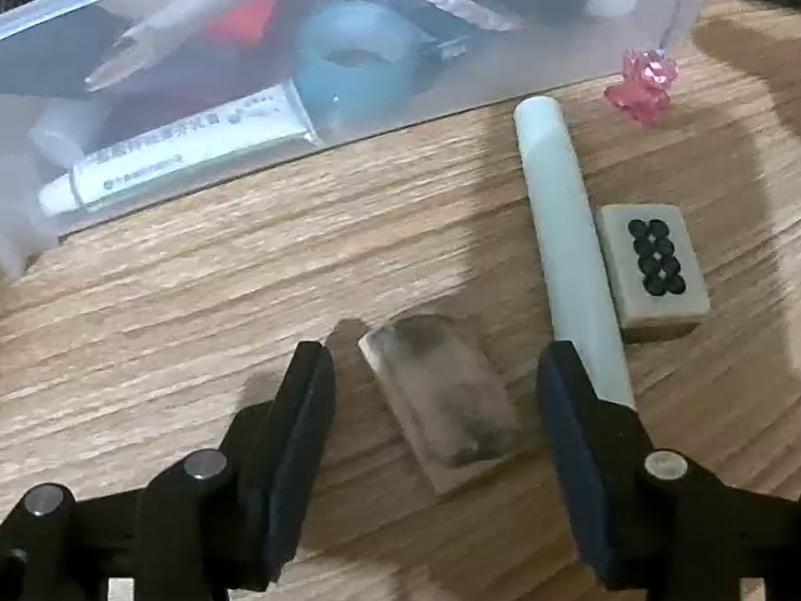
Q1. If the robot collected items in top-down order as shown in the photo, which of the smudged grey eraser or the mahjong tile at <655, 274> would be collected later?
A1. the smudged grey eraser

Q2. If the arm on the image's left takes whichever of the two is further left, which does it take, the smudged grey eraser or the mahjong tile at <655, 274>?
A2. the smudged grey eraser

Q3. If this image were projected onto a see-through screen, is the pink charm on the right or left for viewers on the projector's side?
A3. right

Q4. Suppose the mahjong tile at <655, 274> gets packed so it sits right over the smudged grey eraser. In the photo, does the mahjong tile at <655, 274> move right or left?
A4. left

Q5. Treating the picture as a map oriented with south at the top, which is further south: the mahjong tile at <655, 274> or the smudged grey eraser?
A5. the mahjong tile

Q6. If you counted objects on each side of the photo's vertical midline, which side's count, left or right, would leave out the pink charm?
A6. left

